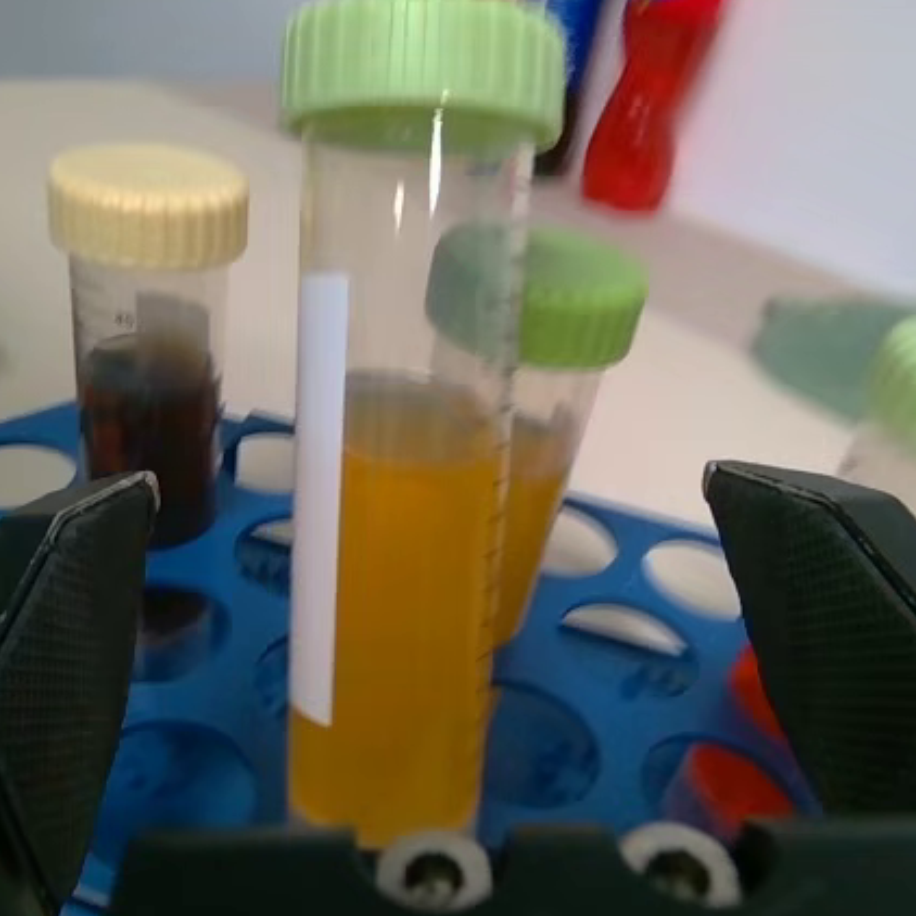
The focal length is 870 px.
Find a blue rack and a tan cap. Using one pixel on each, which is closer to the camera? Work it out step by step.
Blue rack: at (600, 715), depth ≈ 17.0 cm
Tan cap: at (161, 207), depth ≈ 14.8 cm
Depths: 14.8 < 17.0
Answer: tan cap
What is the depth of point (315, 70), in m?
0.097
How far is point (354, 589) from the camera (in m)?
0.115
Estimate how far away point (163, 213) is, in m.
0.148
